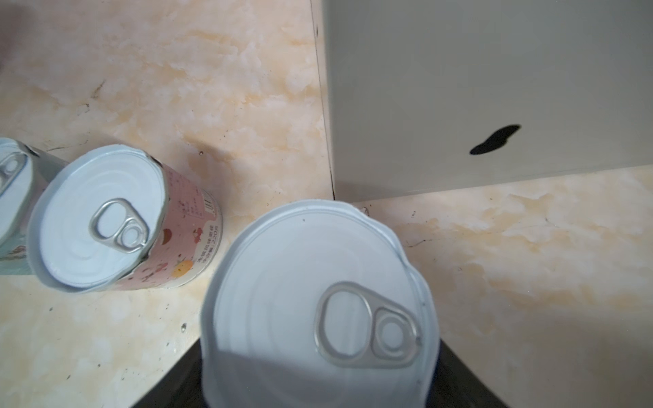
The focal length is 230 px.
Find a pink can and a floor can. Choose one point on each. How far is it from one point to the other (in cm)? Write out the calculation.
Pink can: at (126, 225), depth: about 11.7 cm
Floor can: at (318, 319), depth: about 7.2 cm
Offset across the image: about 10.0 cm
Depth offset = 11.7 - 7.2 = 4.5 cm
Distance = sqrt(offset across the image^2 + depth offset^2) = sqrt(10.0^2 + 4.5^2) = 11.0 cm
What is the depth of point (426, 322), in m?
0.072
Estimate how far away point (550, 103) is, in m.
0.082
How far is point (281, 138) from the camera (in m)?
0.194
